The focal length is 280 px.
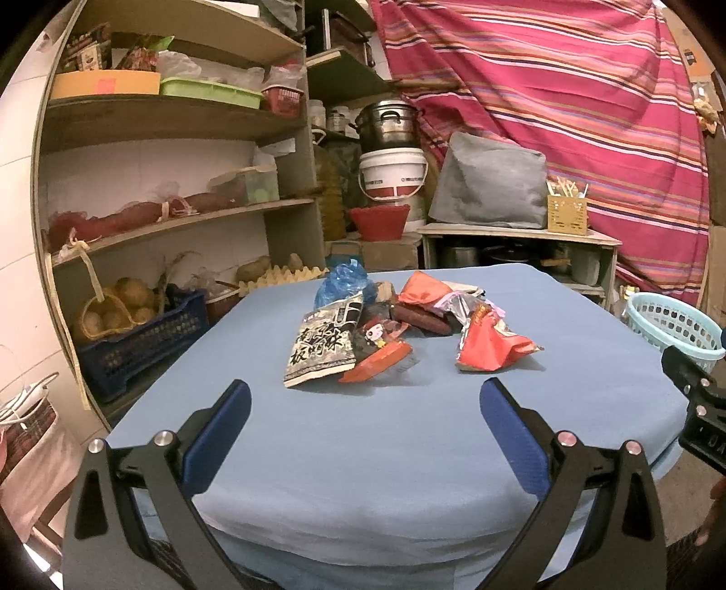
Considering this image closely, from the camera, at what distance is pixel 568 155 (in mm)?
862

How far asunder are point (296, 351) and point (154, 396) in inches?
8.47

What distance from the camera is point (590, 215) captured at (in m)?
0.912

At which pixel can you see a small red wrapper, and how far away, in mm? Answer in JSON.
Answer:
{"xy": [376, 363], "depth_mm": 271}

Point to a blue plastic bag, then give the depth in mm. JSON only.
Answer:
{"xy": [345, 281], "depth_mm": 385}

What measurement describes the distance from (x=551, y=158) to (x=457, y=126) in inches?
18.35

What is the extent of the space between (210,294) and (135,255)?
0.273 meters

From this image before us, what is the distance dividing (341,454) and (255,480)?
0.076 metres

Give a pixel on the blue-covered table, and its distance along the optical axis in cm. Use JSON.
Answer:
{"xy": [363, 454], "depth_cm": 20.3}

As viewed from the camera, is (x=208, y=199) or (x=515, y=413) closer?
(x=515, y=413)

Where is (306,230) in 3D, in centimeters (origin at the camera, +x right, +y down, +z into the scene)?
(-21.2, -25.0, 99.6)

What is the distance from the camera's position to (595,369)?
0.234 m

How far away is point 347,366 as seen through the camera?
10.16 inches

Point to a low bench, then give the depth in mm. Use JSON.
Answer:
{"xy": [517, 233], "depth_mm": 796}

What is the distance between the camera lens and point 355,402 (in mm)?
266

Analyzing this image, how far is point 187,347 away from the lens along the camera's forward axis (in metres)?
0.542

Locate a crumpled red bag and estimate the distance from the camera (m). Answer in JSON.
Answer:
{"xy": [490, 345], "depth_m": 0.276}

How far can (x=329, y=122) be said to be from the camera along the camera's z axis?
117.2 cm

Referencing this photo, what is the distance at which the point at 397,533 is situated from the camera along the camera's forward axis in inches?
5.21

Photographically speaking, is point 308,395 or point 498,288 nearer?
point 308,395

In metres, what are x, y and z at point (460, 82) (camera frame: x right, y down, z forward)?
(0.458, -1.018, 0.964)

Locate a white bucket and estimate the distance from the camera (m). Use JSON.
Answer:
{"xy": [392, 172], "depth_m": 1.075}

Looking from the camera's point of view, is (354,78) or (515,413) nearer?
(515,413)
